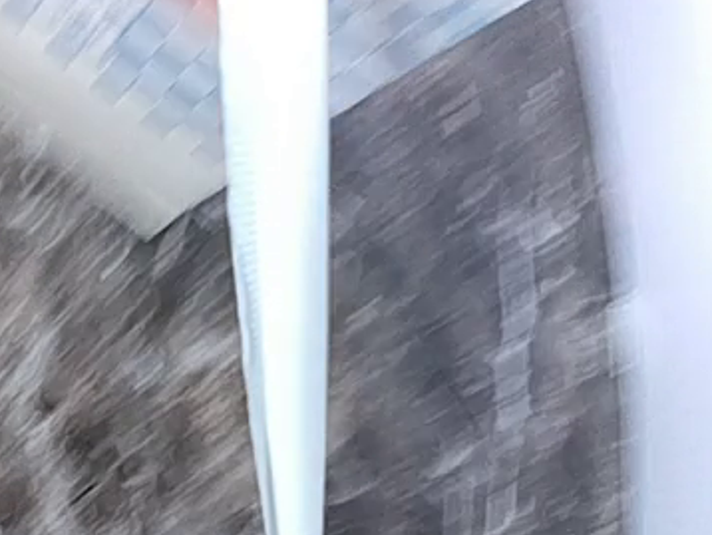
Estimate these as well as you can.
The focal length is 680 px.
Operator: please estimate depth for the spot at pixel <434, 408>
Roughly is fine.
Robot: 443 millimeters
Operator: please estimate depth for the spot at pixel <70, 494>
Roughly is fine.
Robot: 309 millimeters
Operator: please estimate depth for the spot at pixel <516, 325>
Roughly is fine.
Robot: 494 millimeters
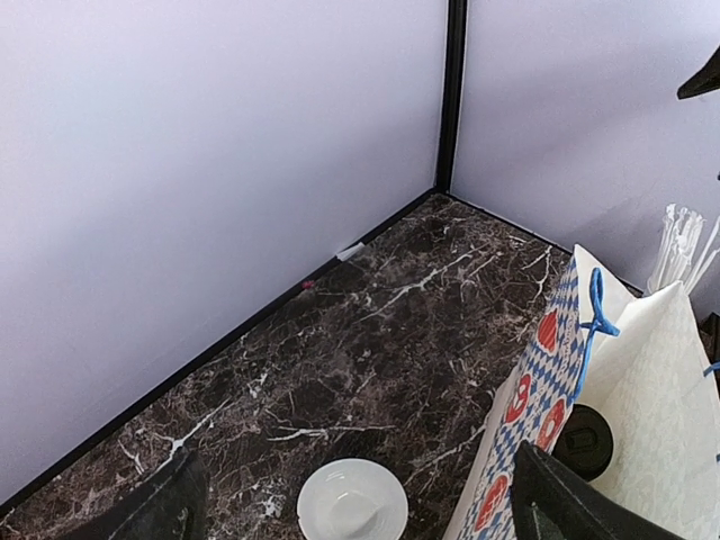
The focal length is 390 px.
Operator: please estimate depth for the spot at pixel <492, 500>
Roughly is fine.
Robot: 249 millimeters
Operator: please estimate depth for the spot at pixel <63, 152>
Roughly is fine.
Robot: 310 millimeters
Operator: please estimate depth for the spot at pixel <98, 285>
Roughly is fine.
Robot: 405 millimeters
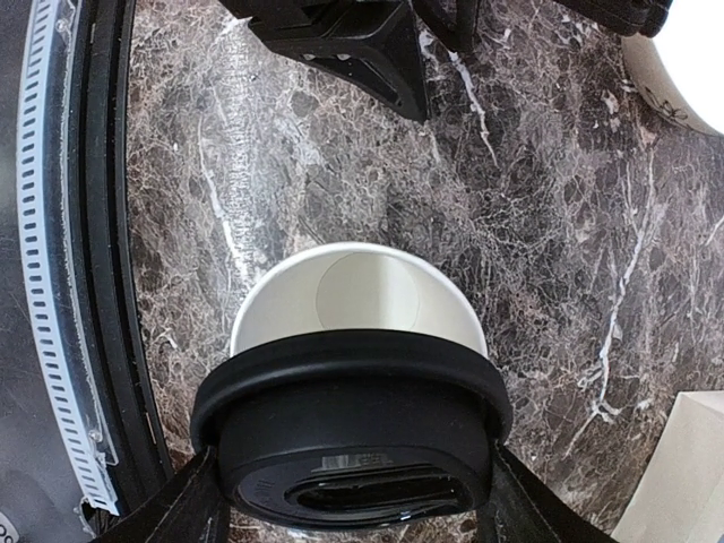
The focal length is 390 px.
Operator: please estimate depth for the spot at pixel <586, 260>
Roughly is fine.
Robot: 218 millimeters
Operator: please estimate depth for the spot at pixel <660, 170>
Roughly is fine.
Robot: 203 millimeters
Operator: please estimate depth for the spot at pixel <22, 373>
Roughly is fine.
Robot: 267 millimeters
